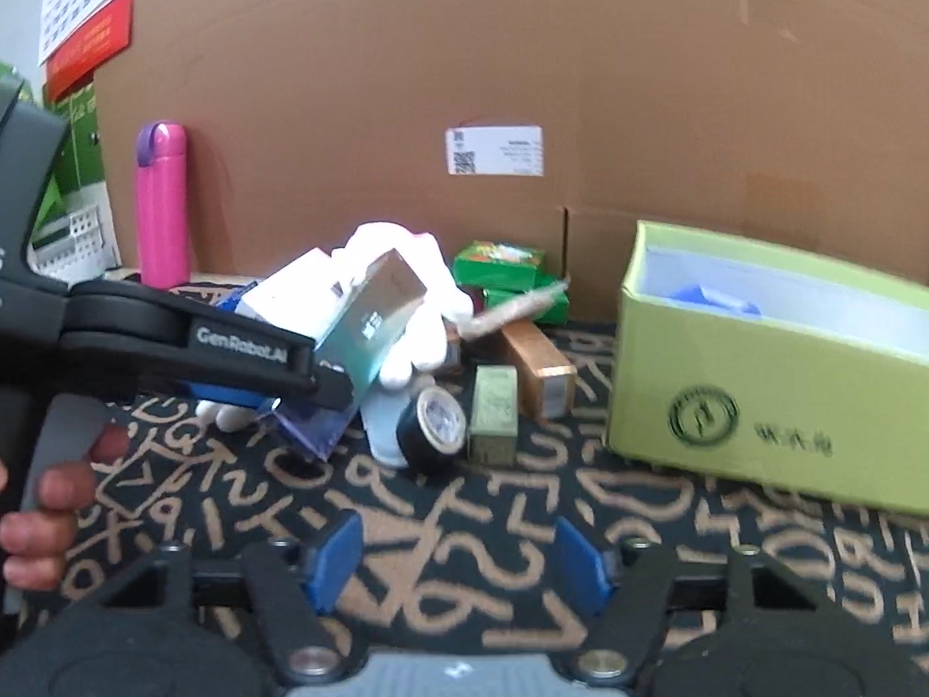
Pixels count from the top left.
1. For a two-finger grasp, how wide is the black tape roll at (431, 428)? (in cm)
3.2 cm
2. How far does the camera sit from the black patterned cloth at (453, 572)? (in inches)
7.4 in
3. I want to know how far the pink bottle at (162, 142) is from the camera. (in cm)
41.8 cm
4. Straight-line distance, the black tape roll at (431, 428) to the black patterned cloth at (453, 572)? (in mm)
70 mm
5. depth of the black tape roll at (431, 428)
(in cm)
22.8 cm
